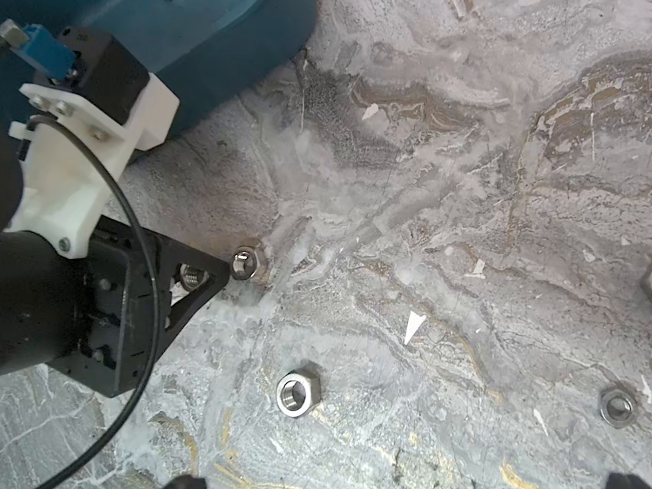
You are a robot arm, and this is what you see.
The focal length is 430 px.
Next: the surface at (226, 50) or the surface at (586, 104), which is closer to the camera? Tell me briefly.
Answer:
The surface at (586, 104) sits closer.
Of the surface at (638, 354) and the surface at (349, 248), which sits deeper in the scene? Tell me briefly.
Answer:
the surface at (349, 248)
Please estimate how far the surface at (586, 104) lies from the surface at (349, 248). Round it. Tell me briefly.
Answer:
Close to 6 inches.
